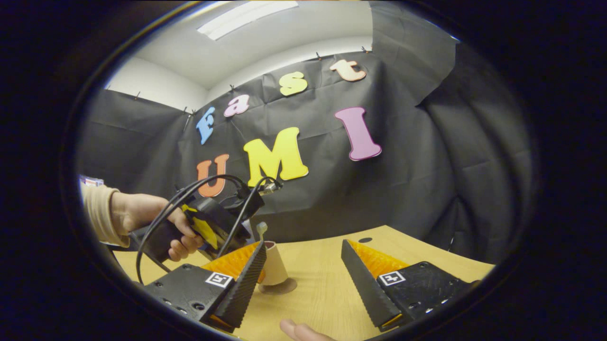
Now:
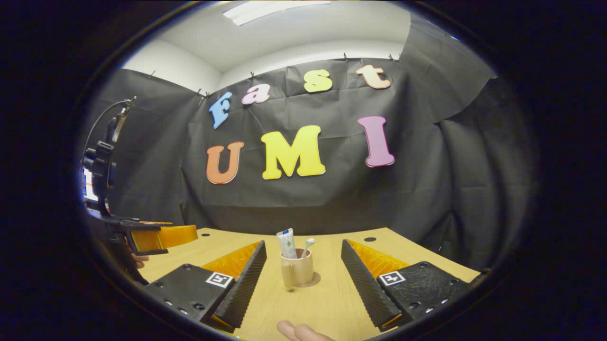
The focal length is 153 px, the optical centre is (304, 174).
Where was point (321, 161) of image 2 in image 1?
[303, 162]
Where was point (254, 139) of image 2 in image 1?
[238, 150]
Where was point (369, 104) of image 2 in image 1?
[346, 97]
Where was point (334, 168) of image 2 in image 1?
[317, 167]
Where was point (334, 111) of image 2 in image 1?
[311, 110]
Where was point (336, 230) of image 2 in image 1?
[329, 233]
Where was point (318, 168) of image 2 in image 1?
[301, 170]
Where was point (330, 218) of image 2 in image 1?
[321, 221]
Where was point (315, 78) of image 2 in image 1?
[290, 81]
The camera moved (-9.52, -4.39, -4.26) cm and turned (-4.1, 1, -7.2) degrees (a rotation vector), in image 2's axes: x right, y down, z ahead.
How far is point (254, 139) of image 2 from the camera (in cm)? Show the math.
Match in image 1: (238, 150)
Lens distortion: too large to triangulate
Depth ≈ 94.3 cm
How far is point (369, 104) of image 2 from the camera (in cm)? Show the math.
Match in image 1: (346, 97)
Lens distortion: too large to triangulate
Depth ≈ 75.3 cm
